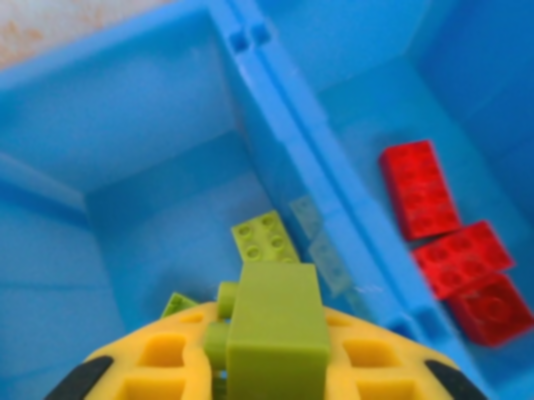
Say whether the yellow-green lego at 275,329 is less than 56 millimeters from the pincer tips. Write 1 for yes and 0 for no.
1
